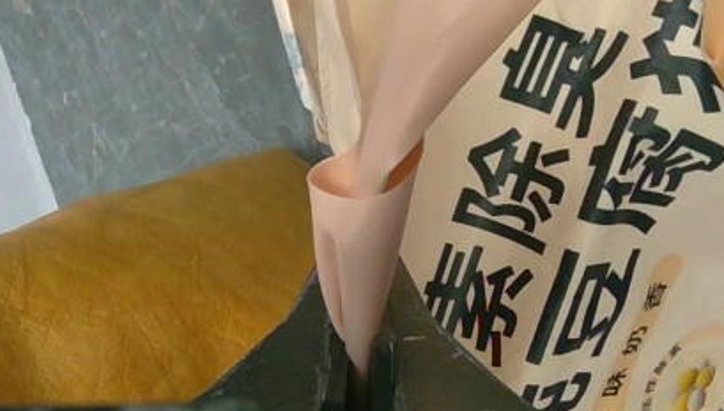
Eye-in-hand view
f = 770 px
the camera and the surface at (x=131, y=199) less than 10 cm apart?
no
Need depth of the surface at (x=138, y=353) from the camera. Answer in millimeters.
approximately 201 mm
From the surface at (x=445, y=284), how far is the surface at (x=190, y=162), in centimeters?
approximately 39.7 cm
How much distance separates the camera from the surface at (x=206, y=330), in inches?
approximately 8.6 in
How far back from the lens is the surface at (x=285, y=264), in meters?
approximately 0.257 m
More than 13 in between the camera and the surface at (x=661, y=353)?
no
